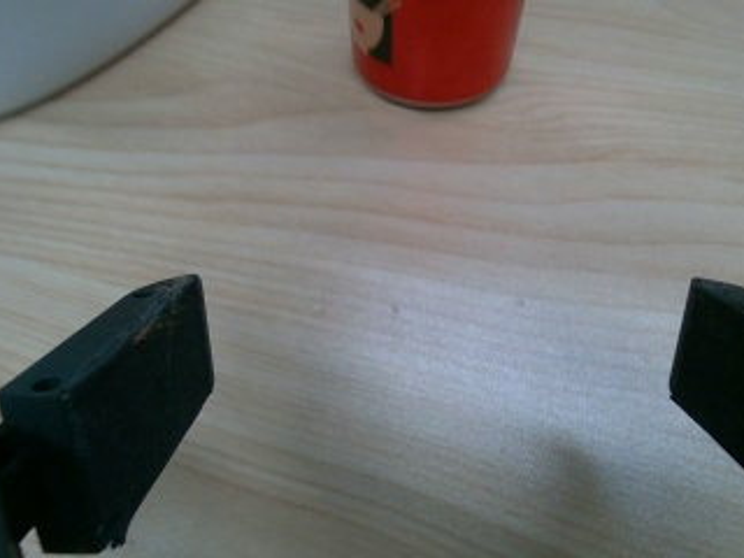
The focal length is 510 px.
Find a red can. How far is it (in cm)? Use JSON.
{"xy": [433, 45], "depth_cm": 15.0}
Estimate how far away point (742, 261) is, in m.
0.141
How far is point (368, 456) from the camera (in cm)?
11.3
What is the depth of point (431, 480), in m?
0.111
